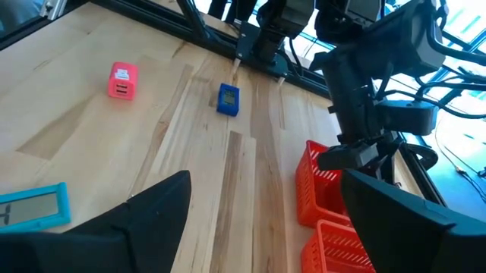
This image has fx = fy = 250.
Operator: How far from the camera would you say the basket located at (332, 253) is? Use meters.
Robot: 0.297 m
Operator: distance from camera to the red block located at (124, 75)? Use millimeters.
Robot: 328 mm
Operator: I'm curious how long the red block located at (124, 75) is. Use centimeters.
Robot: 4.9 cm
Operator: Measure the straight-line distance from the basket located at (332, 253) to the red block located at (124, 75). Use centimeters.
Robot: 35.3 cm
